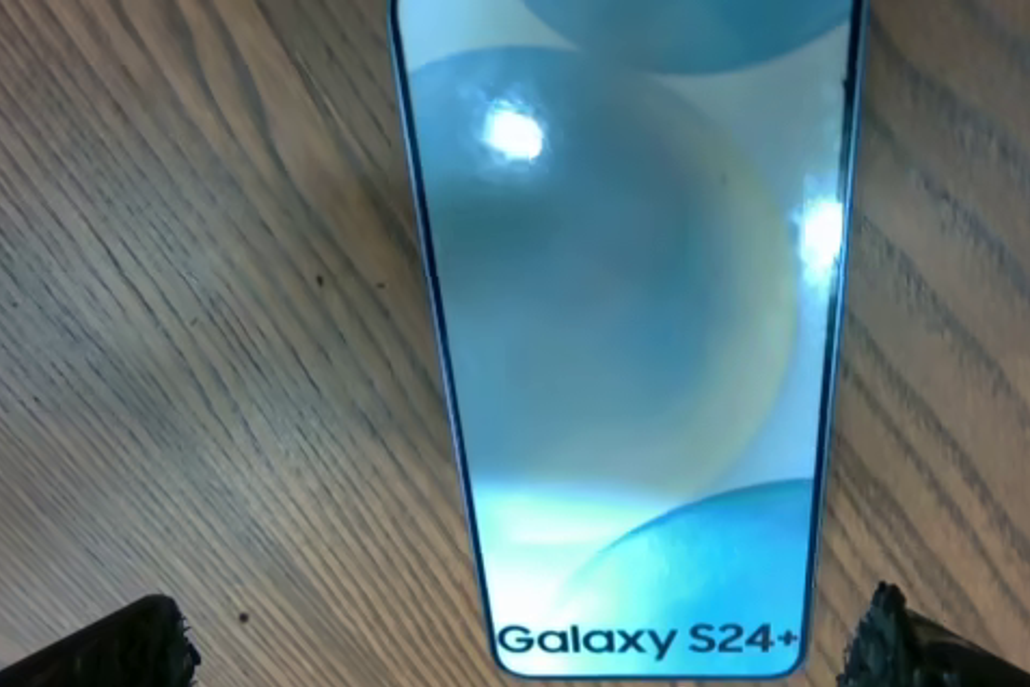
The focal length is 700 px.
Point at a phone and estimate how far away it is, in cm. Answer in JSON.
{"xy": [631, 126], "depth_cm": 11.7}
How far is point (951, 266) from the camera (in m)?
0.133
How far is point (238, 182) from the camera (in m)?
0.138
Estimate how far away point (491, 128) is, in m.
0.120
